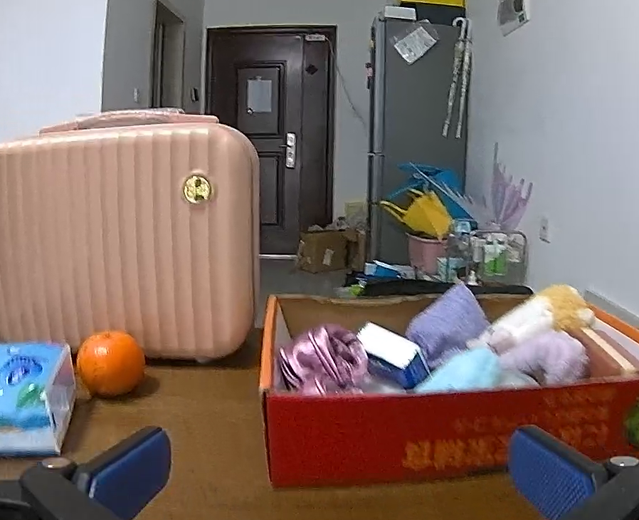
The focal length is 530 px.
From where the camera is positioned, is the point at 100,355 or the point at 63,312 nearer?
the point at 100,355

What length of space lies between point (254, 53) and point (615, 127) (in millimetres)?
3903

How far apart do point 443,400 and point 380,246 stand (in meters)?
2.896

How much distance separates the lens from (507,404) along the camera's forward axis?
0.317 metres

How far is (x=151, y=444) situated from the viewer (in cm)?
12.4

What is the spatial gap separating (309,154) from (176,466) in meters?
4.626

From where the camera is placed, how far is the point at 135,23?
114.88 inches

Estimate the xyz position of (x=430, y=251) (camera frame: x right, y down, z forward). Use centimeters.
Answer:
(56.7, -4.5, 270.1)

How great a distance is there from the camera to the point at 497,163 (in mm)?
2463

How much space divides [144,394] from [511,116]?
2228 millimetres

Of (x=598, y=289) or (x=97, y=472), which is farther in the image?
(x=598, y=289)

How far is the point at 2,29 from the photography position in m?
2.428

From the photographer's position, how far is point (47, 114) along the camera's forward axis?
2539mm

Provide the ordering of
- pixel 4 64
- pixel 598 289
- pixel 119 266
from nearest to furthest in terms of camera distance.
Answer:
1. pixel 119 266
2. pixel 598 289
3. pixel 4 64

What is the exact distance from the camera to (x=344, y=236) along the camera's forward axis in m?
4.406

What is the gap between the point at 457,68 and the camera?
293.8cm

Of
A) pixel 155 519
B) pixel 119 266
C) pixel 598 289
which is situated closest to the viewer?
pixel 155 519

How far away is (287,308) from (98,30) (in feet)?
8.426

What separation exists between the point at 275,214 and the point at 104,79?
2.562m

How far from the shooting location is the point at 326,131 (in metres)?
4.797

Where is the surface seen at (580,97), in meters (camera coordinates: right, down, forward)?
(0.860, -0.558, 1.570)

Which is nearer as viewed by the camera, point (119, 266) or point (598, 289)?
point (119, 266)

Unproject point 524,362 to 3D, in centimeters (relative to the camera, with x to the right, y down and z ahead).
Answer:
(15.3, 7.5, 37.2)
